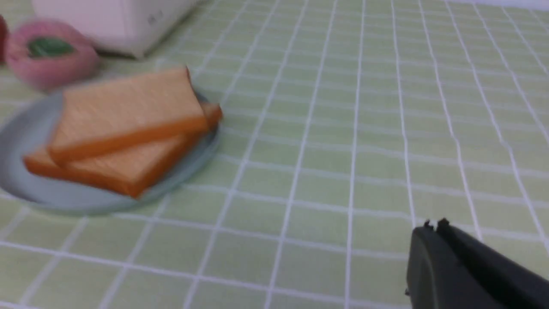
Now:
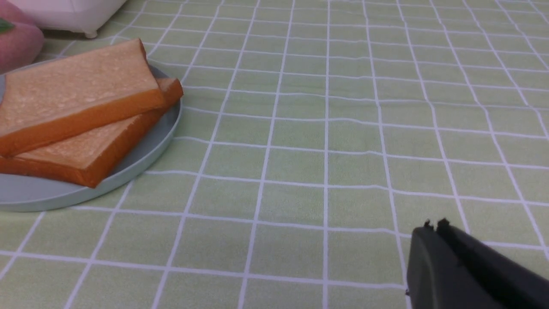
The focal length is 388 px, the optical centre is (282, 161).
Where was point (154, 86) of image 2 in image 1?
[199, 111]
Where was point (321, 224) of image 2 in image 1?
[344, 245]
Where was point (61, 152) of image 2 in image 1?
[110, 165]
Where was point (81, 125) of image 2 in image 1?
[130, 139]
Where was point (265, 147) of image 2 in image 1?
[294, 171]
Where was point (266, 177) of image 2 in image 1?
[294, 199]
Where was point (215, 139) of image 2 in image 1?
[248, 160]
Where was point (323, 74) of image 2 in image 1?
[352, 106]
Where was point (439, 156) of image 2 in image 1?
[462, 189]
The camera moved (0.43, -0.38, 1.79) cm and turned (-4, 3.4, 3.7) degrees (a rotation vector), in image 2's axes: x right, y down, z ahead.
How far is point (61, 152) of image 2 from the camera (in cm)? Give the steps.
Match in image 1: (110, 165)
Lens distortion: small
With the camera's turn undone = (110, 165) rotated by (4, -3.4, -3.7) degrees = (81, 150)
Shift in x = 81 - 61 = 20 px
Pixels from centre = 81 - 282 = -201 px
Depth = (focal length * move right - pixels from centre * move ahead) / shift = (388 * 0.43 - (-201) * 1.79) / 20 = (166.84 - (-359.79)) / 20 = 526.63 / 20 = 26.3 cm
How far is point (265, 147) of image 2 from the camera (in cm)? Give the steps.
Match in image 1: (294, 171)
Lens distortion: small
With the camera's turn undone = (294, 171) rotated by (4, -3.4, -3.7) degrees = (271, 144)
Shift in x = 271 - 265 = 6 px, too small to triangulate
Estimated depth: about 31.4 cm
